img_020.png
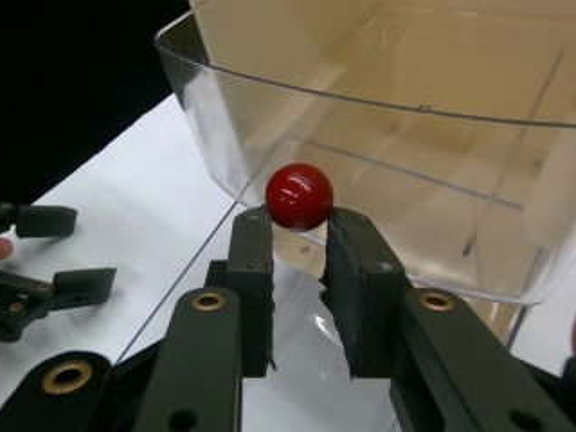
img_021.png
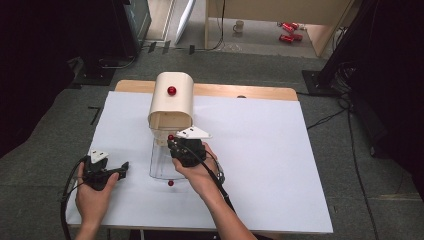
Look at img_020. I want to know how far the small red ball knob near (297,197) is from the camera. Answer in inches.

4.2 inches

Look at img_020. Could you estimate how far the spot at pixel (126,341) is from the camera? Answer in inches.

9.2 inches

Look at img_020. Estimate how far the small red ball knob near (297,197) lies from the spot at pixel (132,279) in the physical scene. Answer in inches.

7.8 inches

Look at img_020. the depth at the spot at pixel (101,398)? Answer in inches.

2.1 inches

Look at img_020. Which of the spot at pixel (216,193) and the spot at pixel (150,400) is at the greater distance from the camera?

The spot at pixel (216,193)

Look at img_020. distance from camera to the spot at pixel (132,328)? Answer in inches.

9.5 inches

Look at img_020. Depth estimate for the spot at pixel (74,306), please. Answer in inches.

9.2 inches

